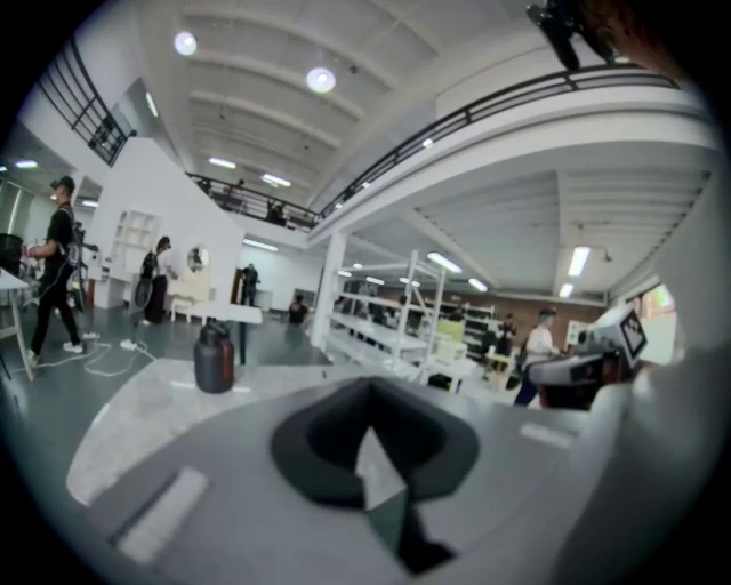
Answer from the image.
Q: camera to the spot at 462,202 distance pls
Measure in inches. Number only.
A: 79
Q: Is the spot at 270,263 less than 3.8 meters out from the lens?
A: no
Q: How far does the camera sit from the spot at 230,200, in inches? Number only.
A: 154
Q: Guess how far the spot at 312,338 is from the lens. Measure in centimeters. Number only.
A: 322
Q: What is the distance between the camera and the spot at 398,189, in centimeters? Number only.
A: 189
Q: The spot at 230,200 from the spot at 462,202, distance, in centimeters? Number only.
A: 586
